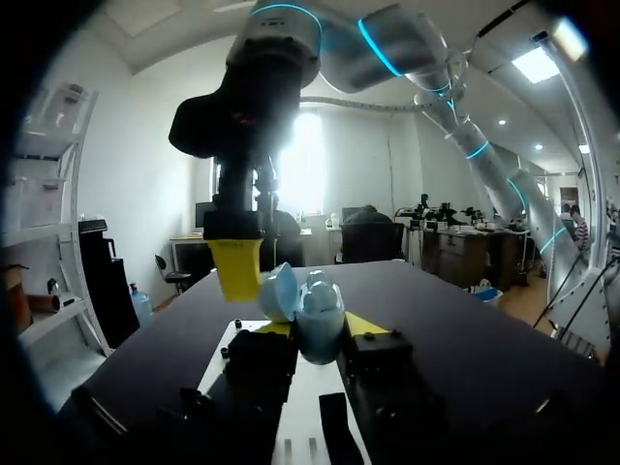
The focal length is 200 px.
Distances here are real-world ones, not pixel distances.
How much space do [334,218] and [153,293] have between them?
2219 millimetres

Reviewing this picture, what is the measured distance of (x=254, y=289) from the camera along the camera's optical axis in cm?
10.1

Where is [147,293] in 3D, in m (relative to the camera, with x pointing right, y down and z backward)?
(-1.784, 0.583, -1.499)

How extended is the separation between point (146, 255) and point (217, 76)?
6.938 ft

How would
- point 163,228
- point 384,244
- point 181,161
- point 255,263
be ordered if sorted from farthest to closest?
point 181,161 → point 163,228 → point 384,244 → point 255,263

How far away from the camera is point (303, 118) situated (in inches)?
102.69

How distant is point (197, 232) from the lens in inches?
99.16

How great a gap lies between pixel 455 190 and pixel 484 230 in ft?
4.578

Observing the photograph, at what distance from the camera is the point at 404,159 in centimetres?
277.3

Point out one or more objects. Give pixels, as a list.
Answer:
- case (312, 314)

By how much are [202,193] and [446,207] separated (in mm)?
3079

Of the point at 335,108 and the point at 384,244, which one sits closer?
the point at 384,244

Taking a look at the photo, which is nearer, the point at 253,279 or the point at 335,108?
the point at 253,279

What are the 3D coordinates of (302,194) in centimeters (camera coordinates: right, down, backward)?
(-22.4, -57.7, -271.0)

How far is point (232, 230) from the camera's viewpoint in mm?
94

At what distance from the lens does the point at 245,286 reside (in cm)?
10.0

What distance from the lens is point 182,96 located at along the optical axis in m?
1.674

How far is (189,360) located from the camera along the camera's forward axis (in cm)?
19.2
